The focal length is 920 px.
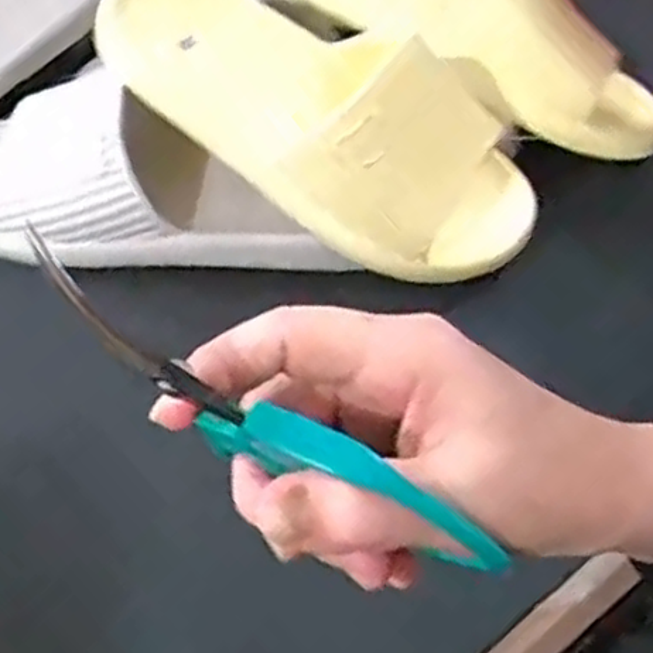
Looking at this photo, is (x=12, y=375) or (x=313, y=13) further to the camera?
(x=12, y=375)

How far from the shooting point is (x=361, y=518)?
23.1 cm

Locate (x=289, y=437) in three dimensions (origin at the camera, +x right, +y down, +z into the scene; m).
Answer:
(-0.009, 0.028, 0.232)

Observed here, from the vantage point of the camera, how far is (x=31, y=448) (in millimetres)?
639

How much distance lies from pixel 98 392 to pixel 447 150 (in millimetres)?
305

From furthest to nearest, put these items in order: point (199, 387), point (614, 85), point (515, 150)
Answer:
1. point (614, 85)
2. point (515, 150)
3. point (199, 387)

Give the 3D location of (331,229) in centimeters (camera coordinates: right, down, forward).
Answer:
(0.2, -4.9, 46.5)

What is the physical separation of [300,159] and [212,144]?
0.05 m

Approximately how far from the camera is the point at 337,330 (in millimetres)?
253

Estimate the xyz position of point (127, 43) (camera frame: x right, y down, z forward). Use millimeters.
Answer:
(-104, -148, 475)

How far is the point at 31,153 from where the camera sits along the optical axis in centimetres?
49.8

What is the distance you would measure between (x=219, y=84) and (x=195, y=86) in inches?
0.50

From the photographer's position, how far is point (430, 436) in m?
0.25

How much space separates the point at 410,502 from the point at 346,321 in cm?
5.3

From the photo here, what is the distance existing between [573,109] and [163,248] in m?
0.24

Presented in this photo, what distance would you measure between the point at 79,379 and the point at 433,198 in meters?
0.30

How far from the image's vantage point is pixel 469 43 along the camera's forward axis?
0.53 meters

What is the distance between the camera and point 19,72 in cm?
55.6

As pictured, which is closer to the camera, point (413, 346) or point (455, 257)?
point (413, 346)

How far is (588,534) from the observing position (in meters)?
0.26

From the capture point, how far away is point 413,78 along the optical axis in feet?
1.53

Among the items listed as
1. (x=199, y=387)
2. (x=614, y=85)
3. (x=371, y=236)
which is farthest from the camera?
(x=614, y=85)
